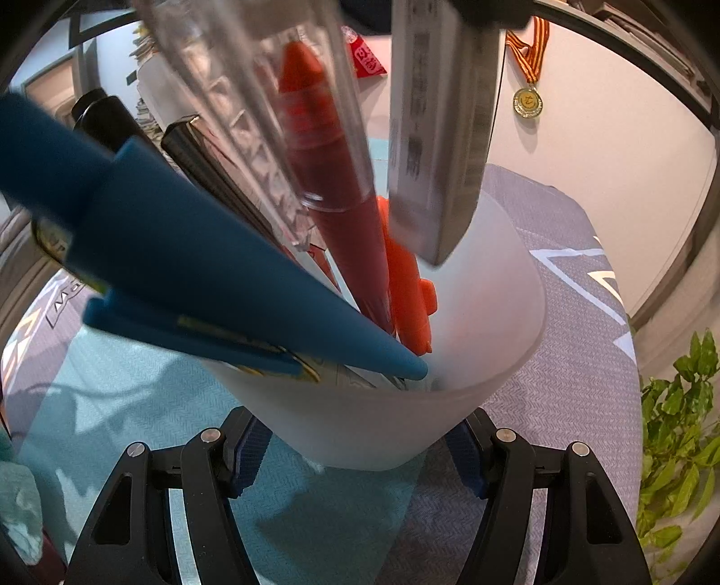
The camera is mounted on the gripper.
1. Need depth of pixel (353, 447) from the camera. I need it in centimetres.
7.0 cm
2. How far is pixel (558, 157) beyond pixel (240, 519) as seen from the camera, in centimetres?
29.4 cm
3. Which is nearer in depth, pixel (589, 377) or pixel (359, 543)?
pixel (359, 543)
4. Any idea how far pixel (207, 399) is from pixel (353, 447), in centimetres?
8.9 cm
5. Pixel (359, 543) and pixel (558, 157): distance, in centimetres?
62.5 cm
6. Find the distance between pixel (321, 465) and the camera. I need it in centimetres.
10.2 cm
7. Report the depth value at pixel (207, 399). I need it in centimetres.
11.9 cm
